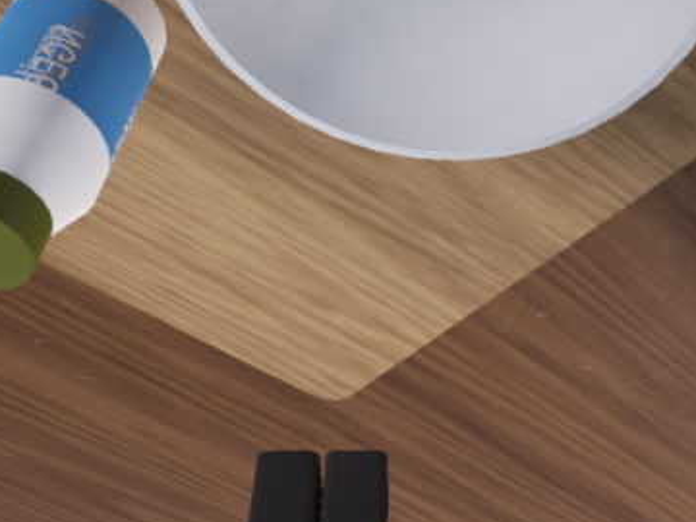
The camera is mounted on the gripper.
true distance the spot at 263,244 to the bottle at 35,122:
0.132 meters
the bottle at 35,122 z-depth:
0.231 meters
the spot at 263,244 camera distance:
0.353 meters
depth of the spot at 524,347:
0.377 meters
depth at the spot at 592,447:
0.426 meters
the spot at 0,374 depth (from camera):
0.447 meters
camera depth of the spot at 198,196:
0.339 meters
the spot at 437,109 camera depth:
0.264 meters
